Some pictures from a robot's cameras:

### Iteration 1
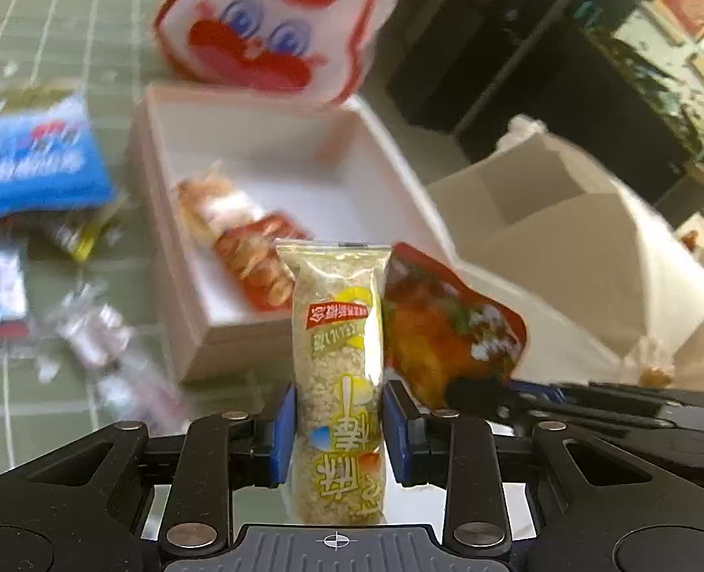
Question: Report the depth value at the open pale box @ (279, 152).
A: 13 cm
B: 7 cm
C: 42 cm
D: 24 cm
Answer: C

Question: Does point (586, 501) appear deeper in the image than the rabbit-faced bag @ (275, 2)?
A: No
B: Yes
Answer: A

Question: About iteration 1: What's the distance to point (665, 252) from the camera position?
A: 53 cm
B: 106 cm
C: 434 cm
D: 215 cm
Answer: A


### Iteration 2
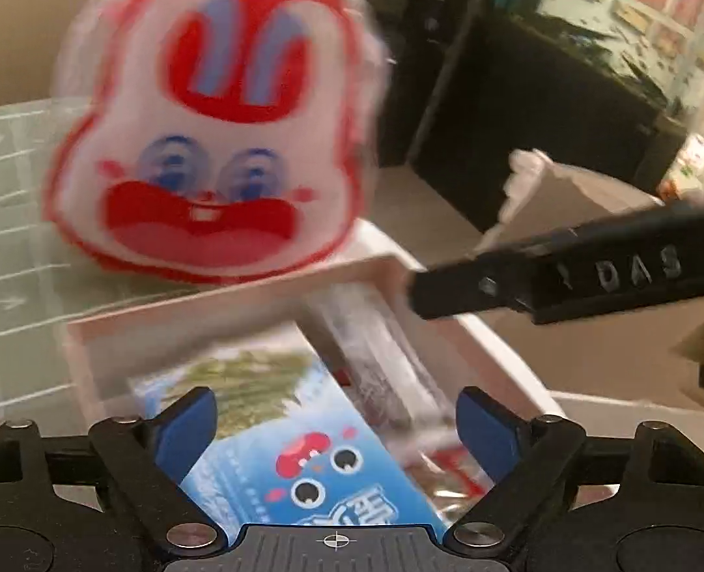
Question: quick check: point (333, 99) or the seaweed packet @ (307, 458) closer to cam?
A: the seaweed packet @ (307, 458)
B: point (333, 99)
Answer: A

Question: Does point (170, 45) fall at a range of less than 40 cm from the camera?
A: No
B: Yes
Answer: B

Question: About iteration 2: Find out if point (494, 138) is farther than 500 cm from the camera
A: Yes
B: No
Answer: B

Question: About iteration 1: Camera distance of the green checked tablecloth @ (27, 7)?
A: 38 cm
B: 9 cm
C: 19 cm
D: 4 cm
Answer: A

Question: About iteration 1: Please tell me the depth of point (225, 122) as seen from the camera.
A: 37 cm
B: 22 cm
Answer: A

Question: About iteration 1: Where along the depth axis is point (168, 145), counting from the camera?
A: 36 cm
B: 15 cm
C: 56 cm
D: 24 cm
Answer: A

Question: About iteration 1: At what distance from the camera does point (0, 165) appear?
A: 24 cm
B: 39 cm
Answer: A

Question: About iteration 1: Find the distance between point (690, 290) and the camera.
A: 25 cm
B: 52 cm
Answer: B

